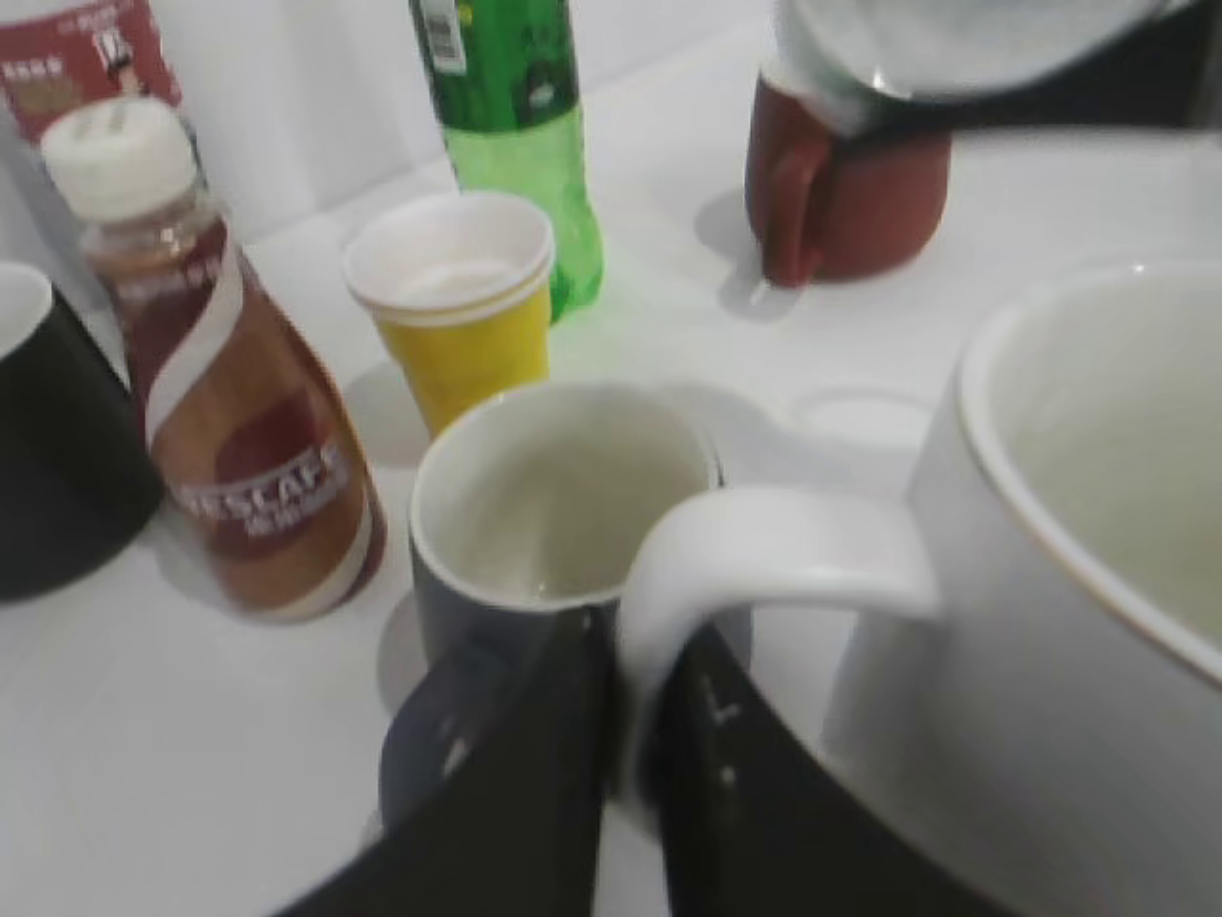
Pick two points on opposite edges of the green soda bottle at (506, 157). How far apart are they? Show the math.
Actual size ≈ 5.5 cm
Opposite edges: (451, 165), (583, 146)
Size in the image = √((583 - 451)² + (165 - 146)²) = 133 px
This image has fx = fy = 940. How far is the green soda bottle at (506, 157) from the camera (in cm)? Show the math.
Depth = focal length × actual size / size in the image = 940 × 5.5 / 133 = 38.9 cm
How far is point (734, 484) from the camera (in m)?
0.341
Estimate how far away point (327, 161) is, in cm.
52.2
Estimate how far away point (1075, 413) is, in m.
0.116
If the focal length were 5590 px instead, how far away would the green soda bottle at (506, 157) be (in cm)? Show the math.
Depth = focal length × actual size / size in the image = 5590 × 5.5 / 133 = 231.2 cm
